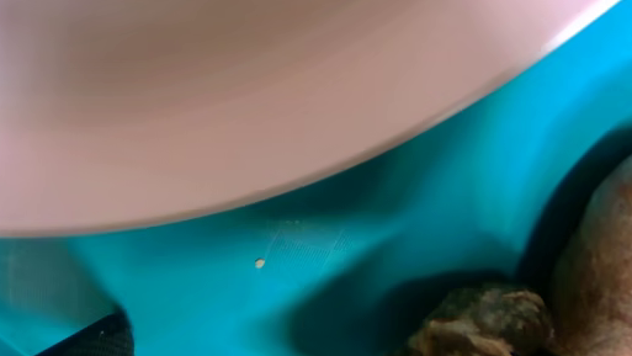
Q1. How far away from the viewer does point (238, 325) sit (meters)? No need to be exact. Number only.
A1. 0.10

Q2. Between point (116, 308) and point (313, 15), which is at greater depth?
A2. point (116, 308)

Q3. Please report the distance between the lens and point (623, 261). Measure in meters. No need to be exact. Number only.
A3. 0.07

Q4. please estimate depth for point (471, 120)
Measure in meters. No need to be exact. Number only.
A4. 0.07

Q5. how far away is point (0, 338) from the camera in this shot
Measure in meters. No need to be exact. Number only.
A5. 0.09

